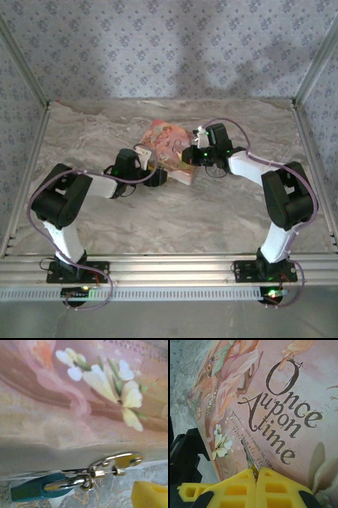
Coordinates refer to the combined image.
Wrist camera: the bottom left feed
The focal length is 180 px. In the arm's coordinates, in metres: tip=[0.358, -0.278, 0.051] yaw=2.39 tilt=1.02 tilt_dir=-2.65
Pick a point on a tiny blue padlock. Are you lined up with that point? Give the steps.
Tiny blue padlock: at (34, 488)
Going straight down, the gripper lands at: (64, 491)
Offset right in the image ≈ -0.018 m
Offset up in the image ≈ 0.000 m
Image right, in the arm's axes = (cos(yaw), sin(yaw)) = (cos(2.39), sin(2.39)) = (-0.731, 0.683)
Image up, in the arm's axes = (-sin(yaw), cos(yaw)) = (-0.683, -0.731)
Move = offset right · image right + offset up · image up = -0.018 · (-0.731, 0.683) + 0.000 · (-0.683, -0.731) = (0.013, -0.012) m
New position = tip + move = (0.358, -0.278) + (0.013, -0.012) = (0.371, -0.290) m
Distance to move = √(0.013² + (-0.012)²) = 0.018 m
Lined up (within 0.02 m)? 0.018 < 0.02, so yes
